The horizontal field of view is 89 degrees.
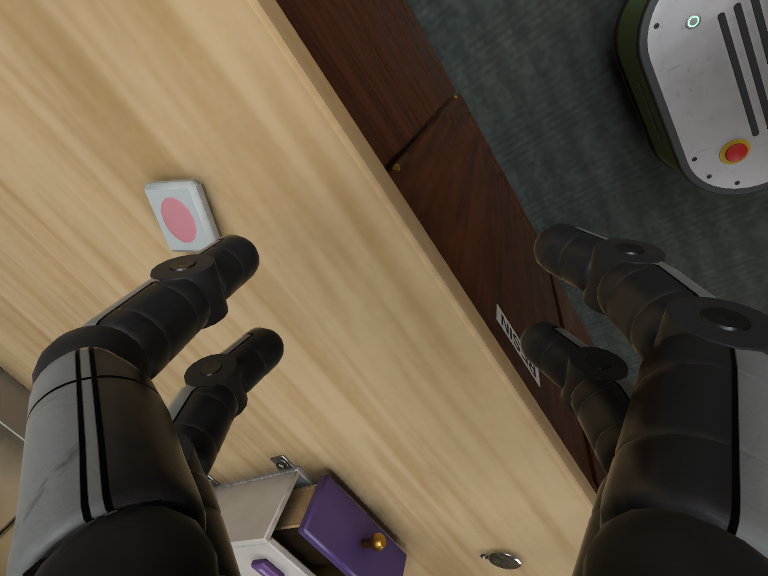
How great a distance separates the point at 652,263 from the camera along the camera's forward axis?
0.093m

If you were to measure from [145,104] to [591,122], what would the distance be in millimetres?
1037

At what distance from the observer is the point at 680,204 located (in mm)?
1037

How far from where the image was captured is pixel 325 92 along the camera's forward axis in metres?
0.264

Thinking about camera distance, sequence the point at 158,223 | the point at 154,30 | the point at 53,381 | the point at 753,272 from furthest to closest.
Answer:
the point at 753,272 → the point at 158,223 → the point at 154,30 → the point at 53,381

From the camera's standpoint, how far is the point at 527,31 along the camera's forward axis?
0.927m

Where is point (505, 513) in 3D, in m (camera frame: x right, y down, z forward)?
(0.136, 0.252, 0.435)

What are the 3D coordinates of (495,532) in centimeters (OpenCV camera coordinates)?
(13.1, 28.8, 45.9)

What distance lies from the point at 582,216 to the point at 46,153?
1.164 m

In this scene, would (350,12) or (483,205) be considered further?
(483,205)

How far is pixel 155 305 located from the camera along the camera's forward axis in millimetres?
88

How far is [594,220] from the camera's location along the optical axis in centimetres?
111.2

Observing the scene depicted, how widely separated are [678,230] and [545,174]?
395 mm

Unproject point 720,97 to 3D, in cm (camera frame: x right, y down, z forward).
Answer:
(61.2, -34.7, 70.8)

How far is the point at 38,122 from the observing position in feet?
1.039

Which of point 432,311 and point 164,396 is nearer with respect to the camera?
point 432,311

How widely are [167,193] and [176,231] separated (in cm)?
3.2

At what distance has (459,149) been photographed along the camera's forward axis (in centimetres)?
69.1

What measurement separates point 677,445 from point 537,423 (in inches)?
13.53

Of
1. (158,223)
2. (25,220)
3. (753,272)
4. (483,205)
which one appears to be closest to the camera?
(158,223)

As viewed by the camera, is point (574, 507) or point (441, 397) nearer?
point (441, 397)

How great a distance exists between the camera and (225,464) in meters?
0.535

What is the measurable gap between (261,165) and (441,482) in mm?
374
